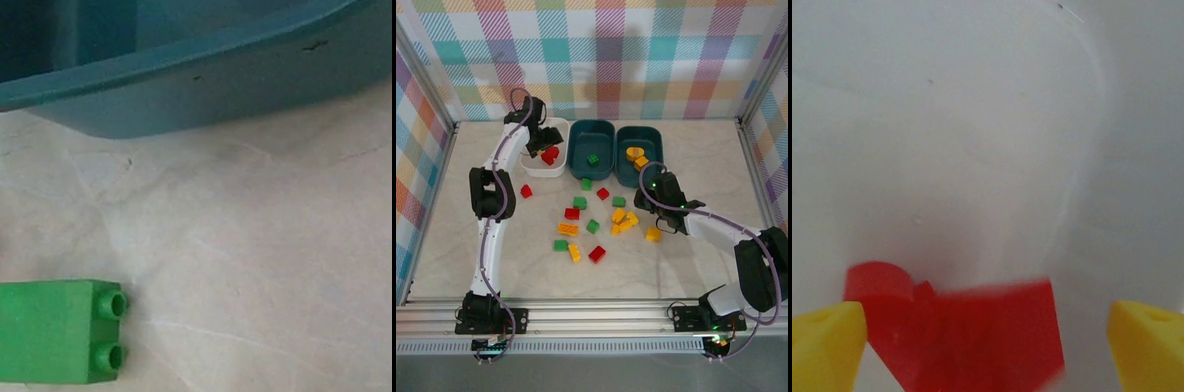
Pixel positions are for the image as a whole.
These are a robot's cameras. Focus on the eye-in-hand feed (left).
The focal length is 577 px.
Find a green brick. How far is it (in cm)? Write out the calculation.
Position in the image: (54, 329)
Opposite edges: (58, 280), (58, 383)
Apparent span = 383 − 280 = 103 px
True span ≈ 3.1 cm
Distance = focal length × true span / apparent span = 577 × 3.1 / 103 = 17.4 cm
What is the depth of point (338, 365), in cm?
16.1
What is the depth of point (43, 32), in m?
0.21
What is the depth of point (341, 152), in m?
0.17
